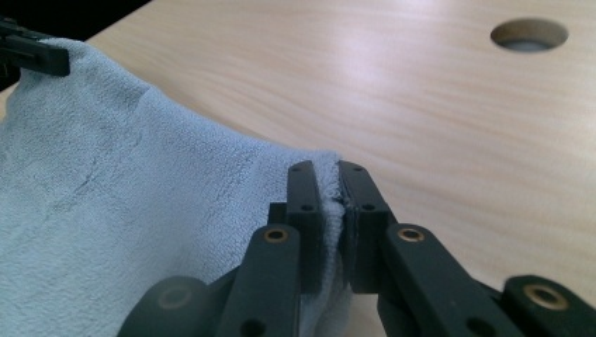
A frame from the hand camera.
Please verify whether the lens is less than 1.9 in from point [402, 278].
no
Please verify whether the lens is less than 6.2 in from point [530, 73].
no
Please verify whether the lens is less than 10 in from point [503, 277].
yes
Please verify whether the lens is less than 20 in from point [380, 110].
yes
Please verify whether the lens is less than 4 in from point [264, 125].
no
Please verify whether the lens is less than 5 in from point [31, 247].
no
